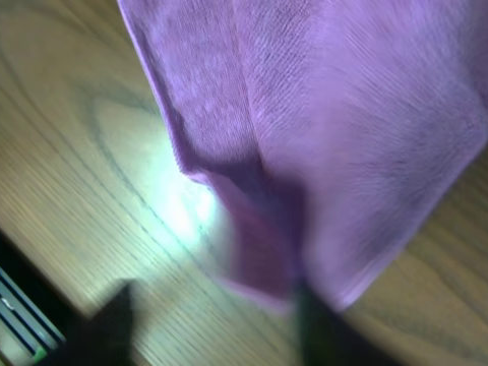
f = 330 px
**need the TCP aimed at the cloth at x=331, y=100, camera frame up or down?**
Up

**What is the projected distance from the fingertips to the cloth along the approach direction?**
Approx. 3.3 inches

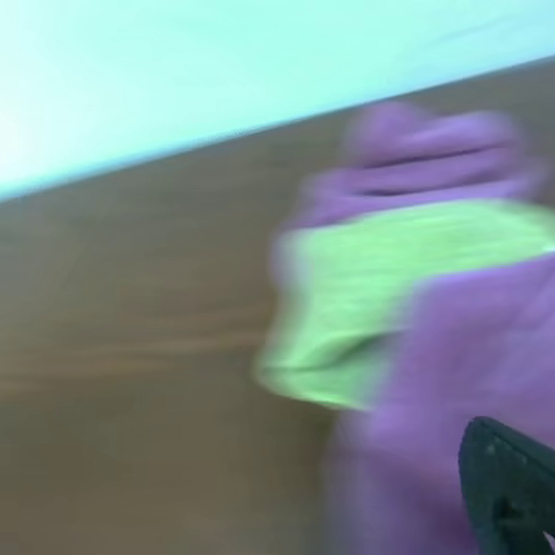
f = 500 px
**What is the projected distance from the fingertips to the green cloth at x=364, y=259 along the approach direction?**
Approx. 7.1 inches

